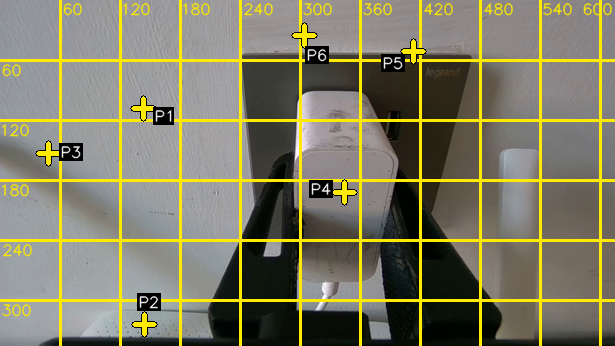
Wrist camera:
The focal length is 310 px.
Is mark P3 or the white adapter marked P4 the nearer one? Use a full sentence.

Between mark P3 and the white adapter marked P4, the one that comes first in depth is the white adapter marked P4.

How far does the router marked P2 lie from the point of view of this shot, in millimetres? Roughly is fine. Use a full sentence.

The router marked P2 appears at a camera distance of 190 millimetres.

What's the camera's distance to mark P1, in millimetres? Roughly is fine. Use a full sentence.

Mark P1 lies at roughly 132 millimetres from the camera.

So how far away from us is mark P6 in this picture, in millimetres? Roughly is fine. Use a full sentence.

Mark P6 appears at a camera distance of 118 millimetres.

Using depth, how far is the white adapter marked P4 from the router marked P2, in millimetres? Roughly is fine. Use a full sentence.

Between the white adapter marked P4 and the router marked P2, the distance is 169 millimetres.

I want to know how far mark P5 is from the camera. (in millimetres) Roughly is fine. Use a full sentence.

The distance from the camera to mark P5 is 121 millimetres.

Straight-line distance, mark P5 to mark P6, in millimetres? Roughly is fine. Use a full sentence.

A string stretched from mark P5 to mark P6 would measure 43 millimetres.

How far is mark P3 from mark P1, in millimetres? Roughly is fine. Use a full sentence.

The straight-line distance between mark P3 and mark P1 is 54 millimetres.

